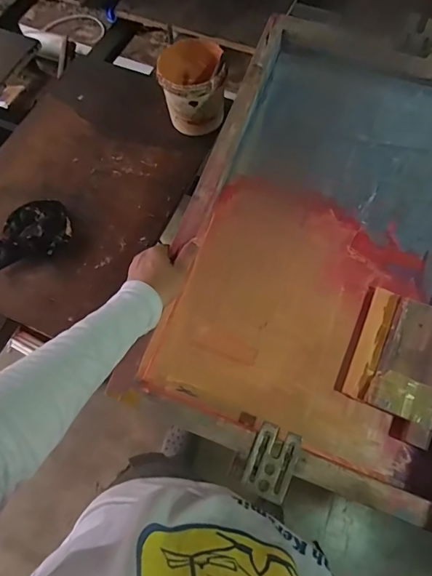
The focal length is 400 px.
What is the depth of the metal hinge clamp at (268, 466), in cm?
47.6
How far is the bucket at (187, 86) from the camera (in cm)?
78.1
